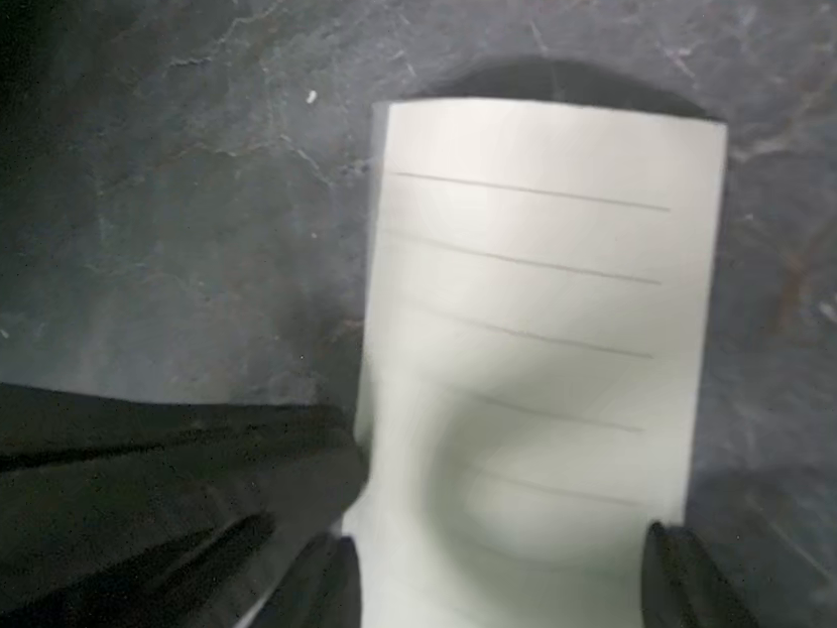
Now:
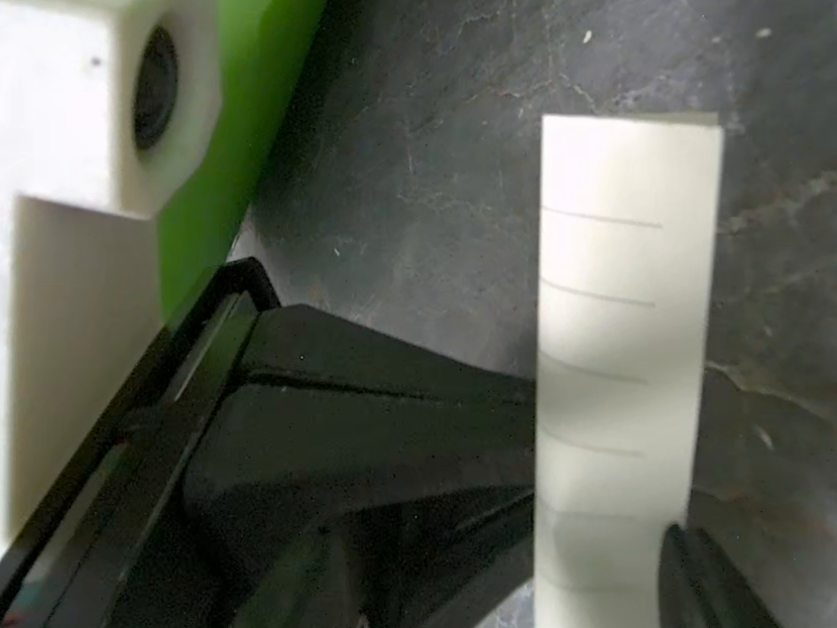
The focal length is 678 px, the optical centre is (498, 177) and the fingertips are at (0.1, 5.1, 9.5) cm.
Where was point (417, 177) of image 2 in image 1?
[111, 244]
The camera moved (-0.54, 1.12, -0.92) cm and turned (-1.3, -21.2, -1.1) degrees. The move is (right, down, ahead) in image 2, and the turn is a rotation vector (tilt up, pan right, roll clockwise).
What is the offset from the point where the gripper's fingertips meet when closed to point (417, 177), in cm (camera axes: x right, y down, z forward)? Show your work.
In image 1: (111, 244)
Lens distortion: small, but non-square pixels can throw off triangulation
Depth ≈ 22.1 cm
Right of the camera = (x - centre x) * depth / focal length = (417 - 498) * 22.1 / 678 = -2.6 cm
Down from the camera = (y - centre y) * depth / focal length = (177 - 177) * 22.1 / 678 = 0.0 cm
Offset = (right, down, depth) - fingertips = (-2.6, 0.0, 22.1) - (0.1, 5.1, 9.5) = (-2.7, -5.1, 12.6) cm
Between the fingers? no
